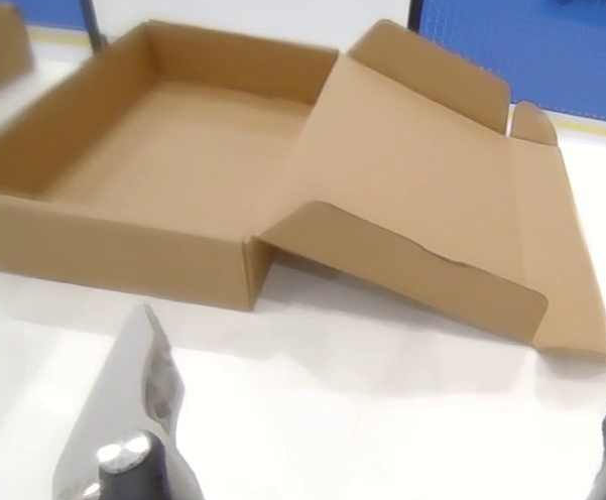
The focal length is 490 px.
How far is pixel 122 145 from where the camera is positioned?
1.667 ft

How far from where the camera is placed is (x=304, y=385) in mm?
308

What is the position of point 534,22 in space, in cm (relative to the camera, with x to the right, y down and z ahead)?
(100.3, -101.6, 202.1)

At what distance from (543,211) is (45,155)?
17.16 inches

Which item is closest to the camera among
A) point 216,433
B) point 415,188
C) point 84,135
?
point 216,433

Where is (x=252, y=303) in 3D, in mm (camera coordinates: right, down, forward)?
(-34, 38, 348)

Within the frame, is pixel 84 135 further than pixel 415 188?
Yes

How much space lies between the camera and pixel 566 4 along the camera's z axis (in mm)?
1937

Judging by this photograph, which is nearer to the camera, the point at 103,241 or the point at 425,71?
the point at 103,241

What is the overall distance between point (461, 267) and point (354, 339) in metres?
0.093

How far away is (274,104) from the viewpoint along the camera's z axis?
574 millimetres

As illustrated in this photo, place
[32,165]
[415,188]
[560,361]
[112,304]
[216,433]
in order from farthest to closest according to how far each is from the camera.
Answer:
[32,165] → [415,188] → [112,304] → [560,361] → [216,433]

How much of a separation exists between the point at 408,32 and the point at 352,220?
12.87 inches

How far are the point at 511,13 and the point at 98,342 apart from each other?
2.261 meters

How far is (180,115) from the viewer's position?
550 millimetres

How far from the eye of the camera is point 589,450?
262 mm

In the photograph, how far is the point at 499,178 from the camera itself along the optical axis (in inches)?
17.97

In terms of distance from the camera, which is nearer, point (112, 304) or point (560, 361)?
point (560, 361)

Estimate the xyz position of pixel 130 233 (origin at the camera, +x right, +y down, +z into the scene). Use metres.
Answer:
(-0.103, -0.009, 0.327)

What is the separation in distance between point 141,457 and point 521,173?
0.482 meters

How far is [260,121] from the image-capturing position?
54.7cm

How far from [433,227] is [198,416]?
0.692 feet

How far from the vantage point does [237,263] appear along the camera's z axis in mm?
324
